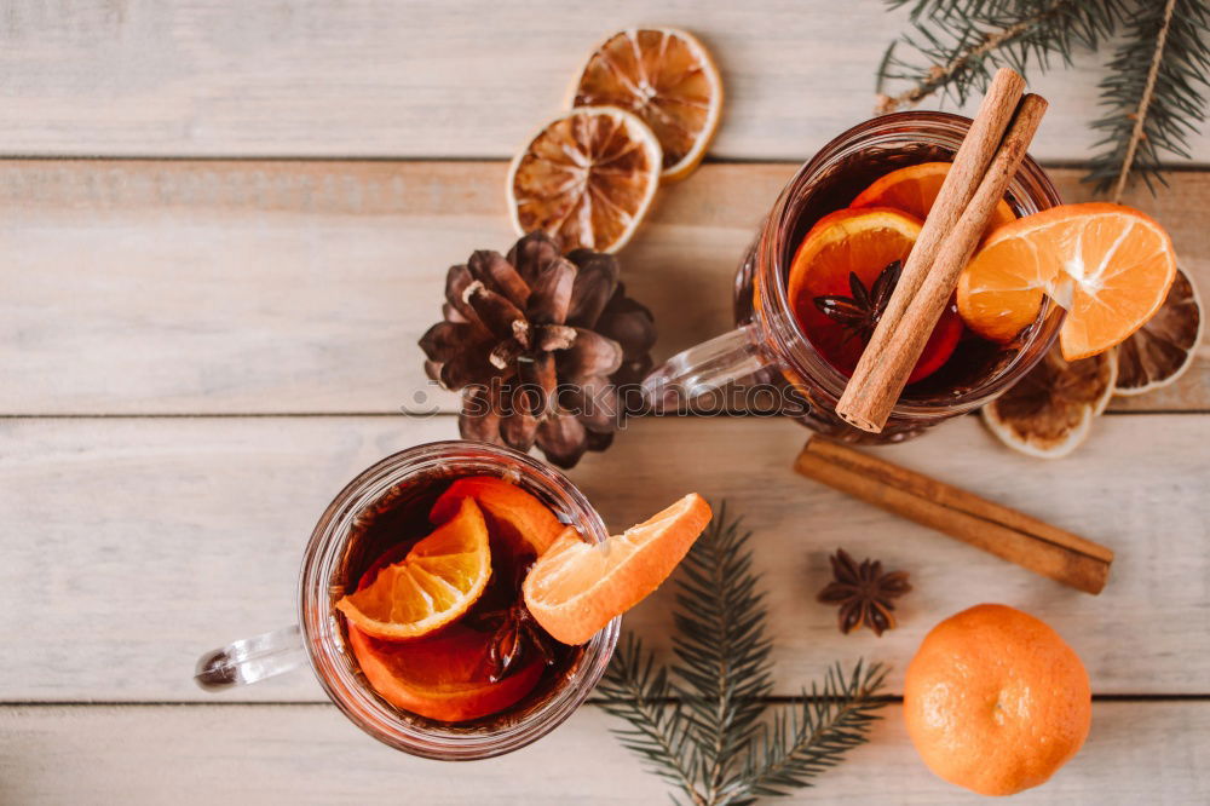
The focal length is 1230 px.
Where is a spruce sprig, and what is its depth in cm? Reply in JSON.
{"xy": [730, 691], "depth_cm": 37.4}
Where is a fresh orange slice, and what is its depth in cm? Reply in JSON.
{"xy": [1070, 272], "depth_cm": 29.2}
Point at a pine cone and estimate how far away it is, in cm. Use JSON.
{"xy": [541, 347], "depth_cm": 34.9}
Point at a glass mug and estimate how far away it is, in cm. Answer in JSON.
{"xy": [773, 311], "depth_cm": 30.8}
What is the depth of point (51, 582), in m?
0.385
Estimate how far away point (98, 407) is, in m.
0.386
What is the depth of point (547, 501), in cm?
33.1
